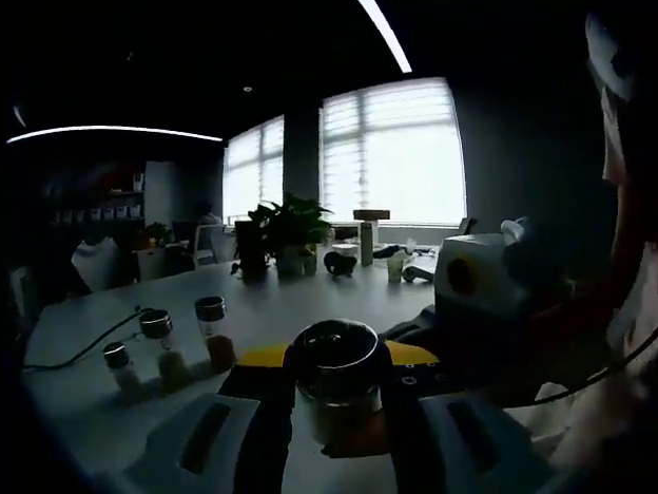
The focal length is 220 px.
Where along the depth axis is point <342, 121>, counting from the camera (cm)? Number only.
245.9

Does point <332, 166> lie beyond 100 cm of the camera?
Yes.

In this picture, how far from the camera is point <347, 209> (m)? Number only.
2.590

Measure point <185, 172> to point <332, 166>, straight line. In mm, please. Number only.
3756

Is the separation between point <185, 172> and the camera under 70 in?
No.

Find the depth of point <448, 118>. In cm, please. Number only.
179.0

